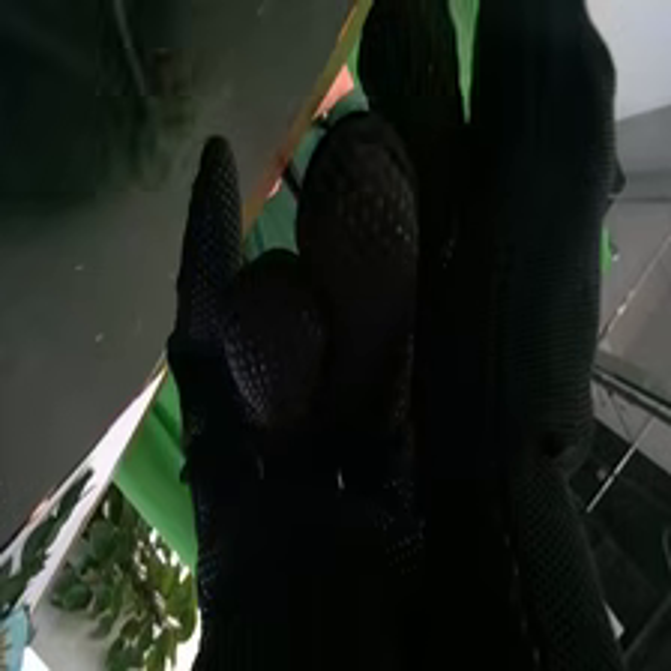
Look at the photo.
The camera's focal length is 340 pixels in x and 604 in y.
**Which has the lower depth value, the point at x=130, y=450 or the point at x=61, y=612?
1. the point at x=61, y=612
2. the point at x=130, y=450**
2.

**Give me the direct distance from the point at x=151, y=498 to the point at x=624, y=381.
1. 4.72 m
2. 3.01 m**
2.

**Distance from the point at x=130, y=450 to the point at x=61, y=612?
1. 0.73 m
2. 1.46 m**
2.

**Estimate the camera's range to the point at x=151, y=498.
1. 0.67 m
2. 1.43 m
3. 0.98 m
4. 2.08 m**
2.

**What's the camera depth reading for the point at x=157, y=381?
1. 0.52 m
2. 0.37 m
3. 0.73 m
4. 1.03 m**
2.

